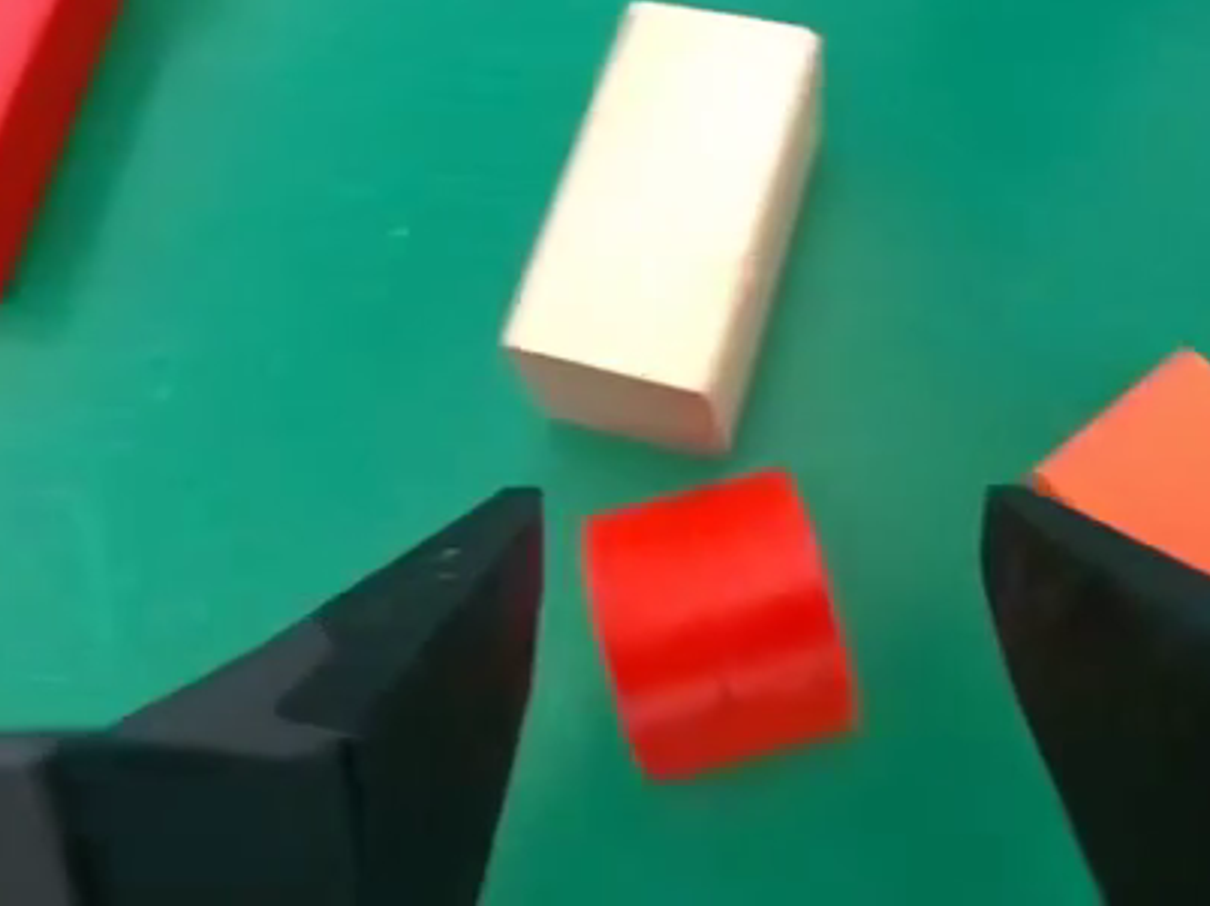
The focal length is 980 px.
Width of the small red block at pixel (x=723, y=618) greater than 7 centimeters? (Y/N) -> N
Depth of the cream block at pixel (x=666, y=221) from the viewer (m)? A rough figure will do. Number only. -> 0.14
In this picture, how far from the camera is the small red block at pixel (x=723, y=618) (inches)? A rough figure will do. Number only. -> 5
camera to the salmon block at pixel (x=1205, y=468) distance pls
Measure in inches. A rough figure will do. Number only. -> 5
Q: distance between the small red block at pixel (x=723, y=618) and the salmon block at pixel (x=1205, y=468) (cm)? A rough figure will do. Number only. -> 7
